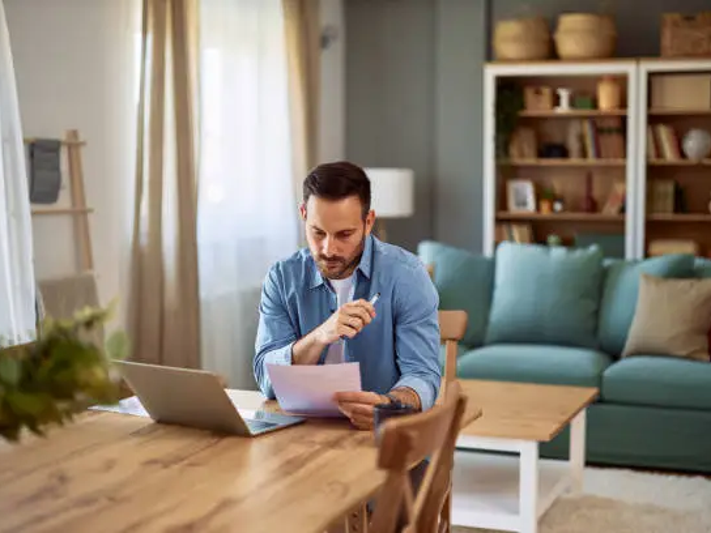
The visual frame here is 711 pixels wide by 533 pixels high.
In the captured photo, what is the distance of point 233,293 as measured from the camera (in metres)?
6.15

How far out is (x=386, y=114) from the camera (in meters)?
8.01

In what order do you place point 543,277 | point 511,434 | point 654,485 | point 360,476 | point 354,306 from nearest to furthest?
1. point 360,476
2. point 354,306
3. point 511,434
4. point 654,485
5. point 543,277

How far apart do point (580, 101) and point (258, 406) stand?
16.6ft

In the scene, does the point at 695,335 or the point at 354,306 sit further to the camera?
the point at 695,335

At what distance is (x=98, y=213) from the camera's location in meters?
5.00

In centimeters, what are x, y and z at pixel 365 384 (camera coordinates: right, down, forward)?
(2, 29, 279)

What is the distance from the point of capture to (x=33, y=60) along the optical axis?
4.60 m

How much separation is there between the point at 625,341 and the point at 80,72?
2.79 meters

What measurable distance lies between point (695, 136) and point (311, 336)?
5.05 metres

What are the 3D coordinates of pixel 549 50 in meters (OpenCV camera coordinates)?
(1.26, -1.40, 7.41)

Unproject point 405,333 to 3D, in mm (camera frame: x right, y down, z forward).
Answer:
(120, 161, 2736)

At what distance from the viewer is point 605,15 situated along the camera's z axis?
7186mm

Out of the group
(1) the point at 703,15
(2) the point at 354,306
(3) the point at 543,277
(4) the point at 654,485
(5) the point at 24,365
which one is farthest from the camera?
(1) the point at 703,15

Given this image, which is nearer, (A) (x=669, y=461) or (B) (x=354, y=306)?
(B) (x=354, y=306)

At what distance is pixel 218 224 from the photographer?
6.00 metres

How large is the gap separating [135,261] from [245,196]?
130cm

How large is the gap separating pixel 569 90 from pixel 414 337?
4964mm

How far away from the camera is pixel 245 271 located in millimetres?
6328

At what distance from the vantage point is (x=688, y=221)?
7382mm

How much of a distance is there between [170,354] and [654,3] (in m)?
4.06

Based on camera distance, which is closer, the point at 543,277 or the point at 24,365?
the point at 24,365

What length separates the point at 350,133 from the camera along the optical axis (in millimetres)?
8071
